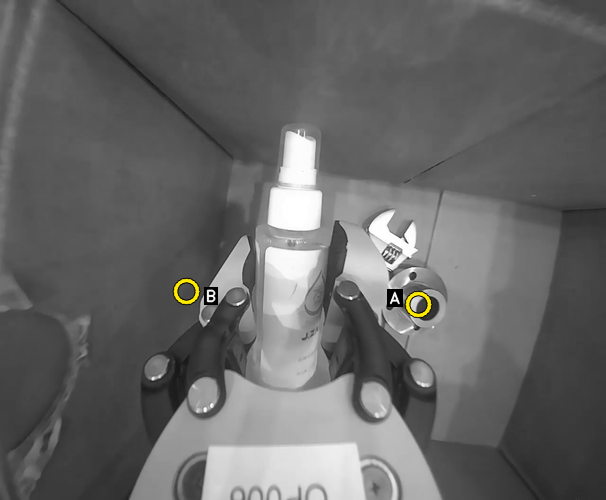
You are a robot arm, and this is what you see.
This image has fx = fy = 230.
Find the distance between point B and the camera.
0.160 m
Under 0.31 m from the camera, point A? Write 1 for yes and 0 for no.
1
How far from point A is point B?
0.173 m
